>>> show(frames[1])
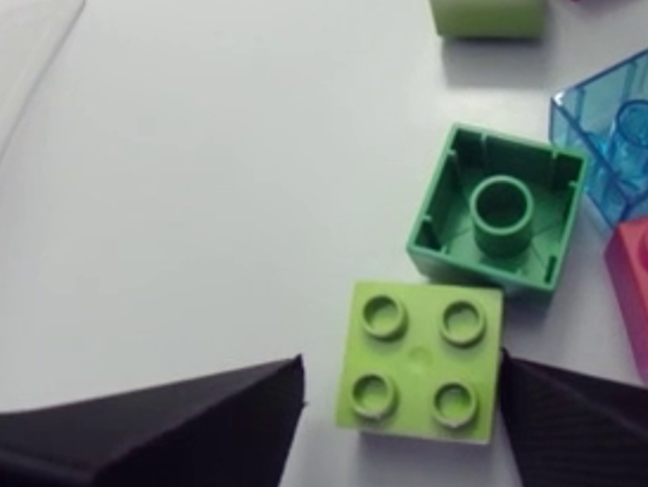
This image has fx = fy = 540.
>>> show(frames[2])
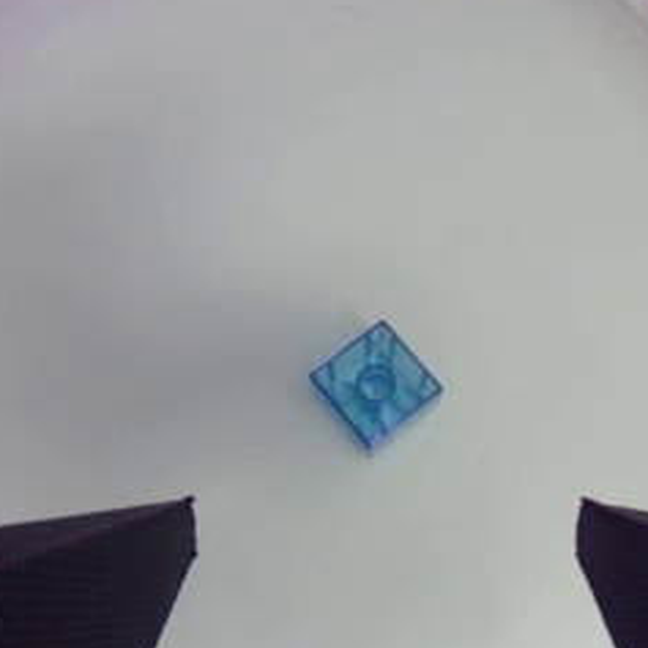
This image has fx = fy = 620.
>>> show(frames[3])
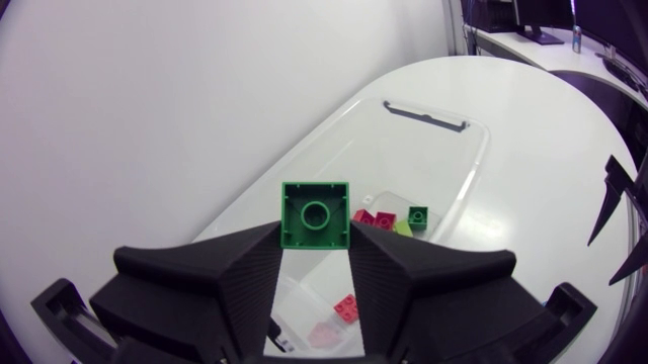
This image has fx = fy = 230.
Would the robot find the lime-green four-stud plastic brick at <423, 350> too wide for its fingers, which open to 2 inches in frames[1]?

no

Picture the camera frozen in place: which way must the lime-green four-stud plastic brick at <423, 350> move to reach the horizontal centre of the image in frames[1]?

left

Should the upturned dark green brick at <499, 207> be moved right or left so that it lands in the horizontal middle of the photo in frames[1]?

left

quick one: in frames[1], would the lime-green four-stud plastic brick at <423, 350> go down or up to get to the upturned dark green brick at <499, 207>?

up

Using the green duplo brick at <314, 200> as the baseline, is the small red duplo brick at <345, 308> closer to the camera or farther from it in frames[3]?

farther

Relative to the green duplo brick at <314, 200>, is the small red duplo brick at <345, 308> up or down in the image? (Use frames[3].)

down

